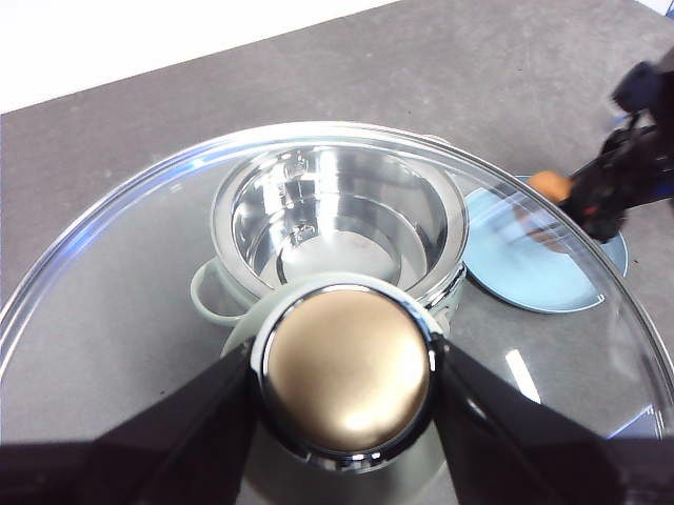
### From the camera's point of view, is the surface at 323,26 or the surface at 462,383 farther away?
surface at 323,26

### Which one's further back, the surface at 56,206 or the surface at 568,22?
surface at 568,22

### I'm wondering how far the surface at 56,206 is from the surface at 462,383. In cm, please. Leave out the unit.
67.1

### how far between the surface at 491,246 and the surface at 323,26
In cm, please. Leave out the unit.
55.8

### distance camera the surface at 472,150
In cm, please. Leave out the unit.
69.4

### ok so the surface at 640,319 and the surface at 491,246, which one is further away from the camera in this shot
surface at 491,246

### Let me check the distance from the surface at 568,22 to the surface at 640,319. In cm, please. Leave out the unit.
93.6

